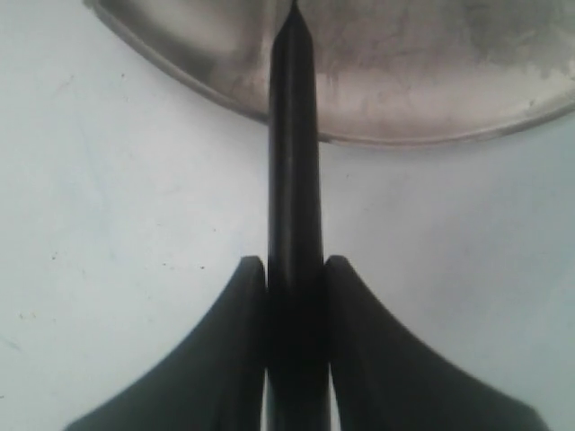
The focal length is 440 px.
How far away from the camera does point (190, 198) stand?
15.8 centimetres

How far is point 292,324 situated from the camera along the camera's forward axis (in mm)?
107

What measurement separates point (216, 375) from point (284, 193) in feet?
0.183

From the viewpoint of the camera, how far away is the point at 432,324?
6.77 inches

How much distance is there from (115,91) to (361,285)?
0.350 feet

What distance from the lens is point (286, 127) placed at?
119mm

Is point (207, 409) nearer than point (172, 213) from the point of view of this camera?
Yes

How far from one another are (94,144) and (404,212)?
0.113 meters

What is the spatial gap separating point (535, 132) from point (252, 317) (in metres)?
0.127

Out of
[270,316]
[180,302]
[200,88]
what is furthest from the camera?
[180,302]

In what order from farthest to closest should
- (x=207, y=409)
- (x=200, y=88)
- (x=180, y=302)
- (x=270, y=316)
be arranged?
(x=180, y=302) > (x=200, y=88) > (x=270, y=316) > (x=207, y=409)

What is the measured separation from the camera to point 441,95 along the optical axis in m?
0.151

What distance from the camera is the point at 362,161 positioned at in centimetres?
15.9

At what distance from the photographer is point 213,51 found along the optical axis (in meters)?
0.144

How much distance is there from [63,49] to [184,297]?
95mm

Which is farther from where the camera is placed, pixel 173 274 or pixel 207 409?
pixel 173 274

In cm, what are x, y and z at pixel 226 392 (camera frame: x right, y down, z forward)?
(-0.9, 2.9, 6.6)

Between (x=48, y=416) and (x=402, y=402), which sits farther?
(x=48, y=416)

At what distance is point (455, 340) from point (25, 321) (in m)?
0.162

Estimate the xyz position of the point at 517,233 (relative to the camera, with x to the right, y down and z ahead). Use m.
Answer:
(0.086, 0.013, 0.166)

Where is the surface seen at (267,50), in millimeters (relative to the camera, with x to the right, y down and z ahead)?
(-6, -48, 144)

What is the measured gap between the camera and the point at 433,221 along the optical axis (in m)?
0.164

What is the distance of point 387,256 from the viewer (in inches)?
6.55
